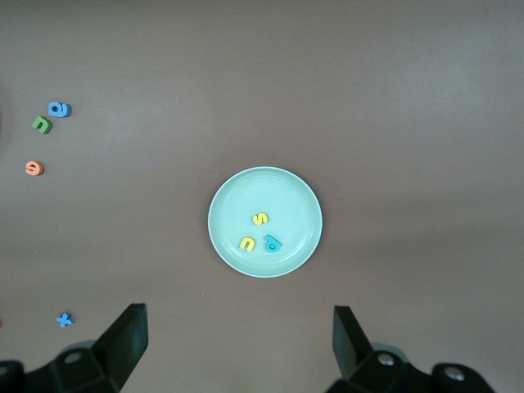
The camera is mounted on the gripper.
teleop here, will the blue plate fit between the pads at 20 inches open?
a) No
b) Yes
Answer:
b
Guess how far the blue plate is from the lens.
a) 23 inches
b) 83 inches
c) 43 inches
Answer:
a
